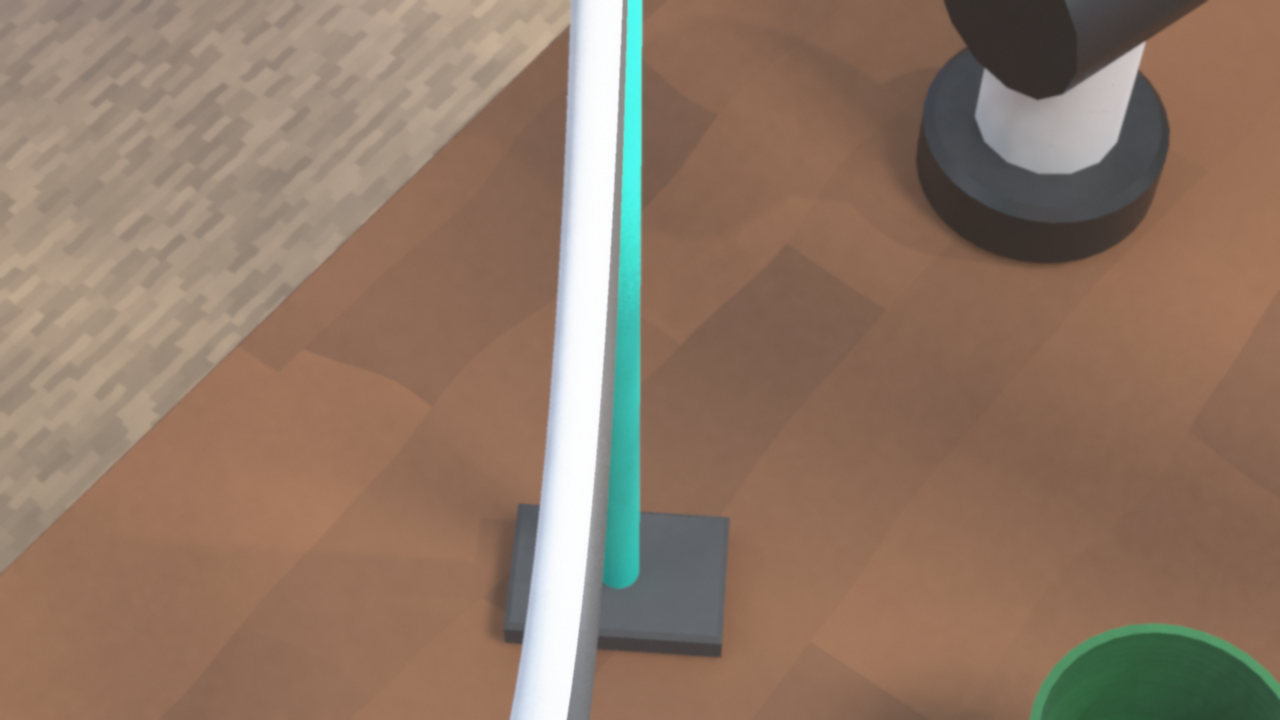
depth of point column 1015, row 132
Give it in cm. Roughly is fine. 86 centimeters.
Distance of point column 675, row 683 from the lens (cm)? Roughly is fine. 80 centimeters.
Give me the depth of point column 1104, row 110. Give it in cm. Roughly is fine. 85 centimeters.
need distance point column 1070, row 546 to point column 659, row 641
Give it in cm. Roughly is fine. 16 centimeters.
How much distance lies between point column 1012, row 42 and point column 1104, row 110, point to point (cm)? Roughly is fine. 6 centimeters.
